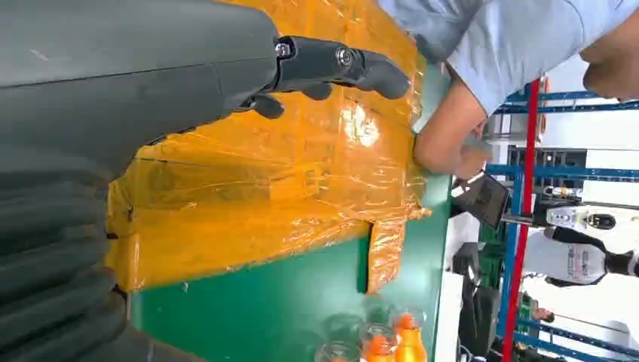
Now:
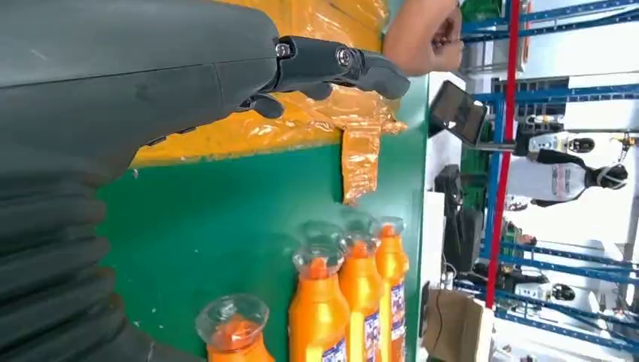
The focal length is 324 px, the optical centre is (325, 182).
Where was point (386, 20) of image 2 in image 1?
[418, 115]
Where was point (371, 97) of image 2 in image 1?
[400, 188]
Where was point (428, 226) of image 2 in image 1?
[445, 309]
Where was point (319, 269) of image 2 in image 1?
out of view
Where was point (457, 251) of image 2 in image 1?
[474, 336]
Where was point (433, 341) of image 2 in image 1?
out of view
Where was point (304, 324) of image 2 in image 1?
out of view
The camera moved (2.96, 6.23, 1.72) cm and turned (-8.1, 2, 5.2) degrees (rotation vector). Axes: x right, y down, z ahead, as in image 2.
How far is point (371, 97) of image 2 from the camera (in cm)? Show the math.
Match in image 1: (400, 188)
Lens distortion: small
Without the rotation = (400, 188) rotated by (8.1, -2, -5.2) degrees = (387, 136)
Disparity in y = 136 − 97 = 39 px
Pixels from centre = 136 − 182 = -46 px
Depth = (focal length × move down − pixels from centre × move ahead) ÷ disparity = (324 × 6.23 − (-46) × 1.72) ÷ 39 = (2018.52 − (-79.12)) ÷ 39 = 2097.64 ÷ 39 = 53.8 cm
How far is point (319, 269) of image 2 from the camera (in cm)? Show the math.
Match in image 1: out of view, so can't triangulate
Depth ≈ 38.7 cm
